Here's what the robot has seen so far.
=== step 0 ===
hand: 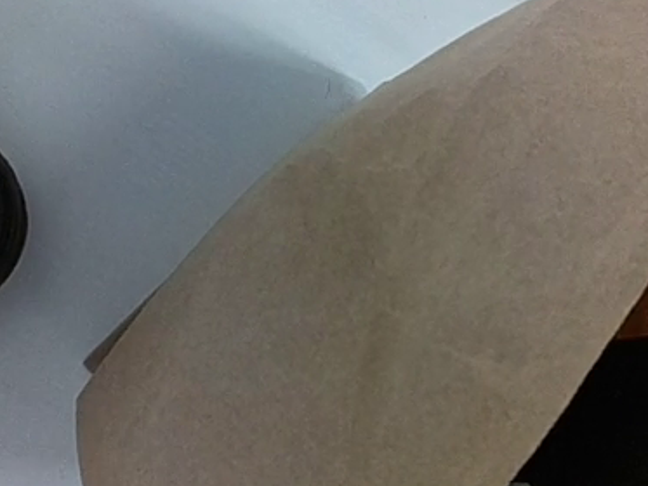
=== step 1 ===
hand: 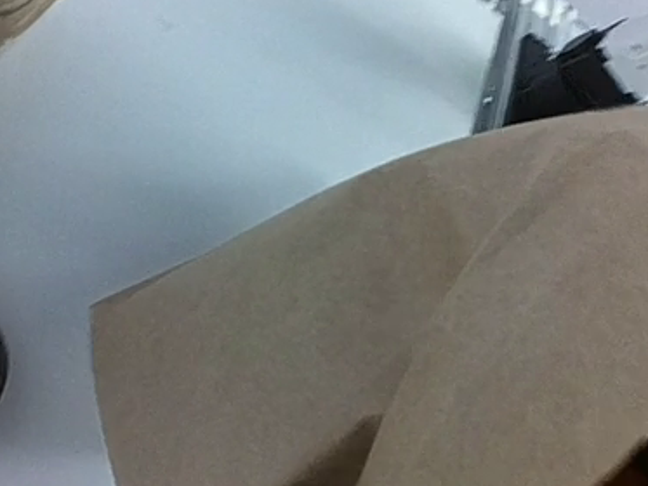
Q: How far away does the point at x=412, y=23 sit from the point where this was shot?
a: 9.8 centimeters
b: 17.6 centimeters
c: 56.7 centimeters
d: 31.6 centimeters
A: c: 56.7 centimeters
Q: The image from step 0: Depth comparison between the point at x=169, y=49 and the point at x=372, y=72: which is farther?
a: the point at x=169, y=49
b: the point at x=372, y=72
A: b: the point at x=372, y=72
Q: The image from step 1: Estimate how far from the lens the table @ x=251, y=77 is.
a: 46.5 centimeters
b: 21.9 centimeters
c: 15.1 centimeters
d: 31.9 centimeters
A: a: 46.5 centimeters
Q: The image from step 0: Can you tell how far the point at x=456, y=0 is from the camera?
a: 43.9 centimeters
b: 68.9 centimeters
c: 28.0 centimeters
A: a: 43.9 centimeters
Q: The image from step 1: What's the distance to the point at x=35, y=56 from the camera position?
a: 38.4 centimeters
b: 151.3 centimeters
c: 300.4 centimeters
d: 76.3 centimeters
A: a: 38.4 centimeters
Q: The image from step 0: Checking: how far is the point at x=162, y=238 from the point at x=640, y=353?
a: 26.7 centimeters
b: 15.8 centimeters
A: a: 26.7 centimeters
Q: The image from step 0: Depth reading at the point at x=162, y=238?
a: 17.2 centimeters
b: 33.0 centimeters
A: b: 33.0 centimeters
